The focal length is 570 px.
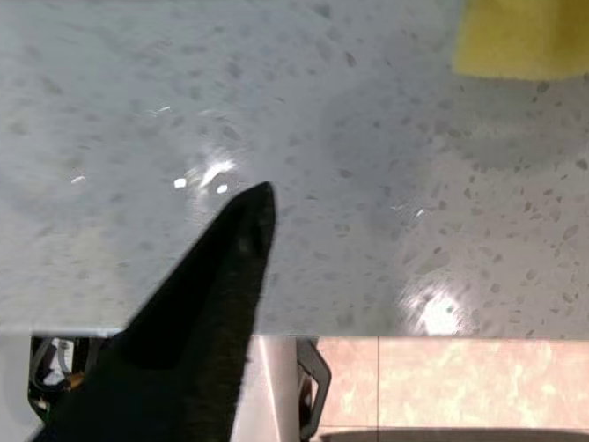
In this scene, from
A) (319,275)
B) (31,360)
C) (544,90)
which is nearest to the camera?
(544,90)

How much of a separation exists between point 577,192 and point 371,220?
6.3 centimetres

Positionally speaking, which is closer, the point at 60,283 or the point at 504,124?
the point at 504,124

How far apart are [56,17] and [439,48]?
0.105 metres

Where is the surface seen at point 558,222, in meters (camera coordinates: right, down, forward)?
(0.081, 0.000, 0.163)

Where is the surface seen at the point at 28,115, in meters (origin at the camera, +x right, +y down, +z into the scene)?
(-0.075, -0.030, 0.181)

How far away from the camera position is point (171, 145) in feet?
0.579

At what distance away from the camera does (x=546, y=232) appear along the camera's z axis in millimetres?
165

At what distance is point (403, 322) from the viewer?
0.184 meters

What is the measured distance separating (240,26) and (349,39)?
3.0 cm

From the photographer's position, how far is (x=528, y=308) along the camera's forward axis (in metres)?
0.175

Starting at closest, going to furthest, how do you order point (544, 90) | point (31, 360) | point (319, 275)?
point (544, 90)
point (319, 275)
point (31, 360)

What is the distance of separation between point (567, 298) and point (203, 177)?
4.73 inches

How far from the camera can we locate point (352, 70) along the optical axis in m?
0.160

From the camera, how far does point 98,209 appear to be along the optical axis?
187 mm

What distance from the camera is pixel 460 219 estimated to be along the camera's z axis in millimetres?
169

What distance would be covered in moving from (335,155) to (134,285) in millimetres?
79

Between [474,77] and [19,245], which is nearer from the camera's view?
[474,77]

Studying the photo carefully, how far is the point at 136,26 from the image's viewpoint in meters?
0.167

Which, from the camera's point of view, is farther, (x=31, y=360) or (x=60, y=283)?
(x=31, y=360)

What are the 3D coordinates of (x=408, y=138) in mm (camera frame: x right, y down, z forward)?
(34, -24, 163)

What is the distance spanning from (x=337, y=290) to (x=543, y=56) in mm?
94

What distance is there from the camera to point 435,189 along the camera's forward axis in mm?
167
